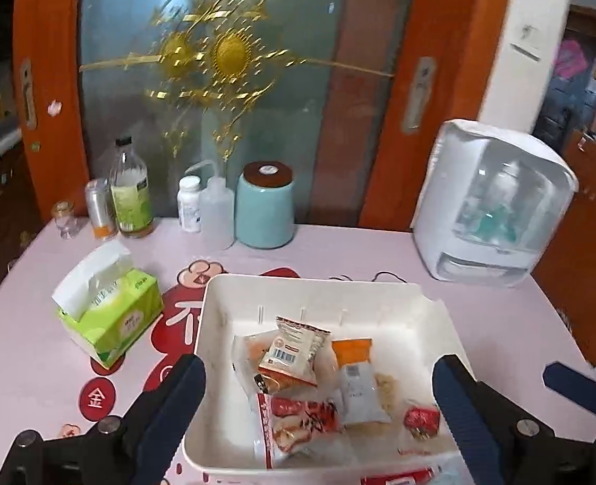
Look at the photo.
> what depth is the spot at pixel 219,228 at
The depth is 568 mm.
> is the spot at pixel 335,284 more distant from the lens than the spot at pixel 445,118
No
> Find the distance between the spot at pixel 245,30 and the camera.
475 mm, roughly.
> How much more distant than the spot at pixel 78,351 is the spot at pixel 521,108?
Around 167 mm, I think.
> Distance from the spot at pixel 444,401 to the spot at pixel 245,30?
Roughly 587 mm.
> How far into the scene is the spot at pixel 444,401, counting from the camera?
93 mm from the camera.
